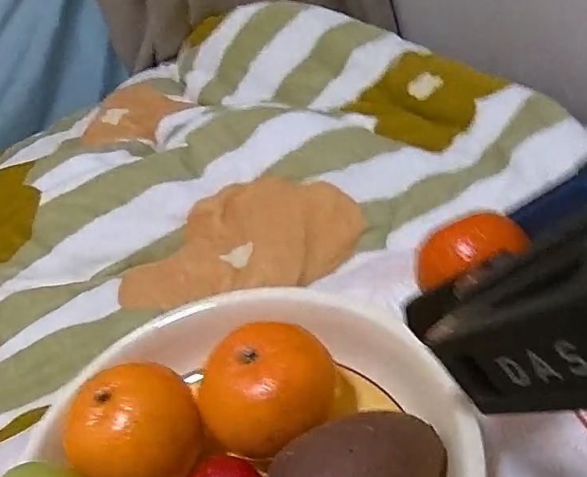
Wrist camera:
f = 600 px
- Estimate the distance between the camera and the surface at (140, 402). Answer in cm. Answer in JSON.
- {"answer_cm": 22.3}
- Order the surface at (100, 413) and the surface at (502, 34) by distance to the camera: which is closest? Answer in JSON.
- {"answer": "surface at (100, 413)"}
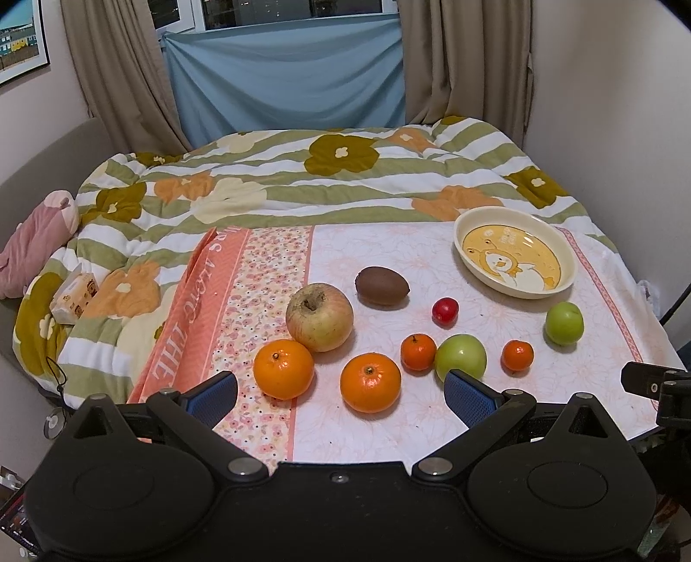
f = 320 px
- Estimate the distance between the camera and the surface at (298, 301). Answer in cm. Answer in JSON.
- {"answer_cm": 33.5}
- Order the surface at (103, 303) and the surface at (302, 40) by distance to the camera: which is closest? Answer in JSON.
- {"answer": "surface at (103, 303)"}
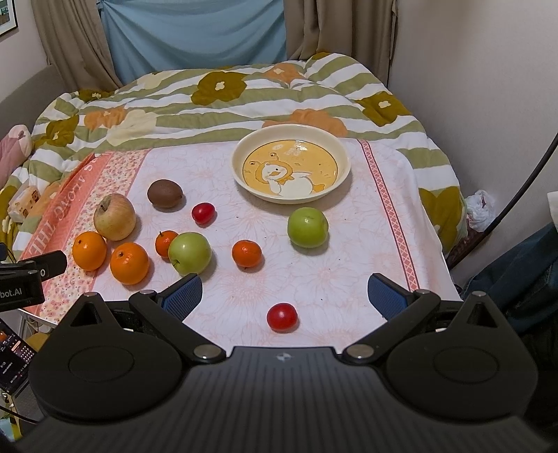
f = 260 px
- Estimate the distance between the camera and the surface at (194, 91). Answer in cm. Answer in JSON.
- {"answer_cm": 102.0}
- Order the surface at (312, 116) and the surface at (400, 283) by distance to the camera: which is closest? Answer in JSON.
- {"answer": "surface at (400, 283)"}
